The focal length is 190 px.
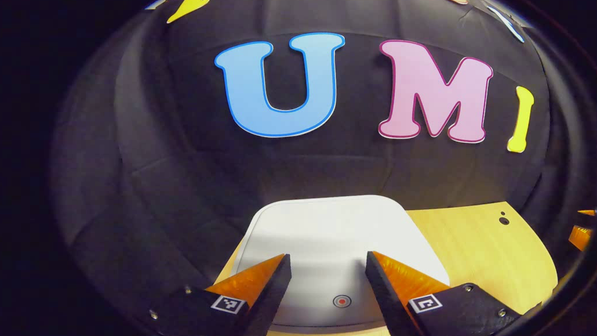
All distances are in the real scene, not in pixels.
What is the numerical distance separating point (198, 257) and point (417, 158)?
3.275ft

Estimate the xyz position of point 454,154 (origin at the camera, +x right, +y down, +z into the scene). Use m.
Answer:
(0.460, -0.056, 0.412)

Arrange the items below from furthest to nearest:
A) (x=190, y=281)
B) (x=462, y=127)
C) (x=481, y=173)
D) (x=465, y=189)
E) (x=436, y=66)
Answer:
1. (x=190, y=281)
2. (x=465, y=189)
3. (x=481, y=173)
4. (x=462, y=127)
5. (x=436, y=66)

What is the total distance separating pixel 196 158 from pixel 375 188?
23.78 inches

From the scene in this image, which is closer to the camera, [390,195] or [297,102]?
[297,102]

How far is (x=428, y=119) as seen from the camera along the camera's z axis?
0.384 m

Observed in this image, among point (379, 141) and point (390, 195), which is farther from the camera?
point (390, 195)

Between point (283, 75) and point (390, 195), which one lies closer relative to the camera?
point (283, 75)

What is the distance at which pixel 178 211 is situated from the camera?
2.001 feet

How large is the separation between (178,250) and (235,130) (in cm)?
63.8

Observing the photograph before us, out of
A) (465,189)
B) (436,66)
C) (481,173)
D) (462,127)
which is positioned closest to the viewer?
(436,66)

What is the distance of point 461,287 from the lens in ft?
0.157

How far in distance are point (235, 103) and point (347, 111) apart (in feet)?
0.959

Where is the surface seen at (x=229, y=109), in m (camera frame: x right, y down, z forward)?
(-0.195, -0.181, 0.467)

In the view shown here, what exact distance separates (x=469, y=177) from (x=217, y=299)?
730 mm

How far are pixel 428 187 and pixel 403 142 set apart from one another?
220 millimetres

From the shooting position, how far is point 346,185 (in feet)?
1.821

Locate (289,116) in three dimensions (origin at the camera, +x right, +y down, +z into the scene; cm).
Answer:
(-2.6, -14.8, 45.5)

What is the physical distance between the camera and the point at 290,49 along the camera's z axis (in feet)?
1.206

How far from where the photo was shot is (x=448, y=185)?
480 mm

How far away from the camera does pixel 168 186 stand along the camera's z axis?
1.852 ft

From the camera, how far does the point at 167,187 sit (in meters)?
0.563

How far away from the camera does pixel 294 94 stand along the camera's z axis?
428 millimetres
